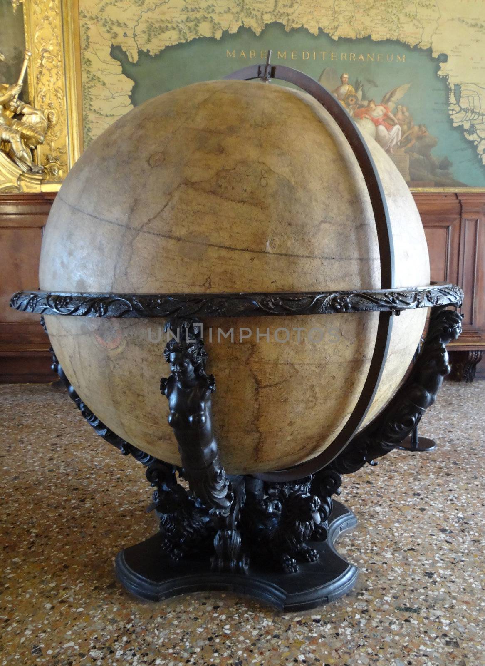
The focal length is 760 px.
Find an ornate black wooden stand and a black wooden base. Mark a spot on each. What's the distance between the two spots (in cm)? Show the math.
Ornate black wooden stand: at (282, 502), depth ~ 334.5 cm
Black wooden base: at (257, 581), depth ~ 309.5 cm
Gap in the image plane ~ 28.9 cm
Depth gap = 334.5 - 309.5 = 25.0 cm
Total distance = sqrt(gap in the image plane**2 + depth gap**2) = sqrt(28.9**2 + 25.0**2) = 38.2 cm
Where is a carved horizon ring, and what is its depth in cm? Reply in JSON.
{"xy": [236, 302], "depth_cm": 249.8}
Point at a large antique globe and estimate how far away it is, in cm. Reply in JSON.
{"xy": [231, 238], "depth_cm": 254.1}
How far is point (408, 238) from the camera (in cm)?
286.3
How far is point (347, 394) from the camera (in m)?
2.782
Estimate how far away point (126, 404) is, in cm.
282.4
